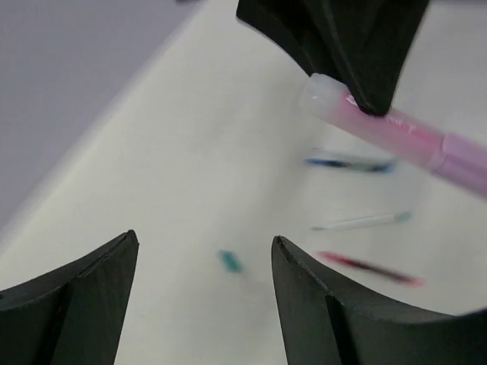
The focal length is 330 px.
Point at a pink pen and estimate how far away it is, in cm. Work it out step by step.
Position in the image: (452, 157)
Edge pixels: (392, 152), (408, 116)
Apparent span = √((408 - 392)² + (152 - 116)²) = 39 px
Real span ≈ 2.0 cm
Distance from the camera = focal length · real span / apparent span = 330 · 2.0 / 39 = 16.9 cm
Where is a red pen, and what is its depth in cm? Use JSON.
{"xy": [399, 277], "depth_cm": 38.4}
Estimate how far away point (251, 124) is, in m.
0.57
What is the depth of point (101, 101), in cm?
66.0
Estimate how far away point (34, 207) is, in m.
0.60
